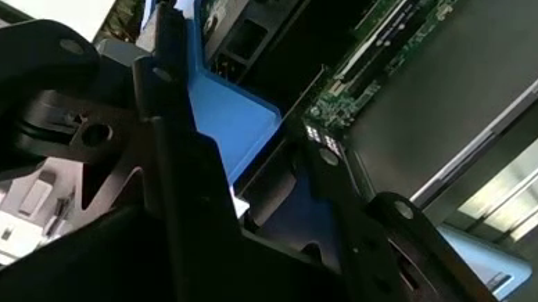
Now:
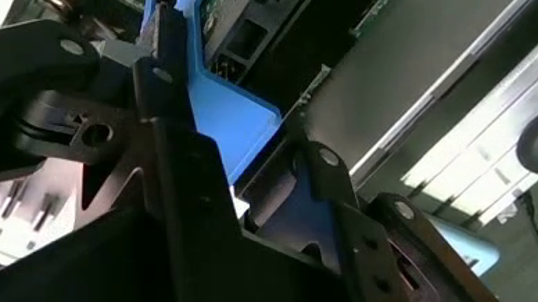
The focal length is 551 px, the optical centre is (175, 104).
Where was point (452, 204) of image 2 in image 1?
[485, 221]
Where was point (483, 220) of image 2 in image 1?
[514, 237]
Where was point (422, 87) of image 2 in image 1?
[480, 122]
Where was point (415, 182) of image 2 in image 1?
hidden
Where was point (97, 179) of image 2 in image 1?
on the gripper
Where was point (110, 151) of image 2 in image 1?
on the gripper
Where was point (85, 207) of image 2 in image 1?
on the gripper
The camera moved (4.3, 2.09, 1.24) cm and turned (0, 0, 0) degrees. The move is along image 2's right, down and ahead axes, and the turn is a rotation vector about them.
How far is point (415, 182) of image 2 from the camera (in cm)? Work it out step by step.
Match in image 1: hidden, so can't triangulate
Depth ≈ 56.6 cm
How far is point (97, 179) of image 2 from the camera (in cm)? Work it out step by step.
Match in image 1: it moves with the camera, so can't triangulate
Depth ≈ 10.9 cm
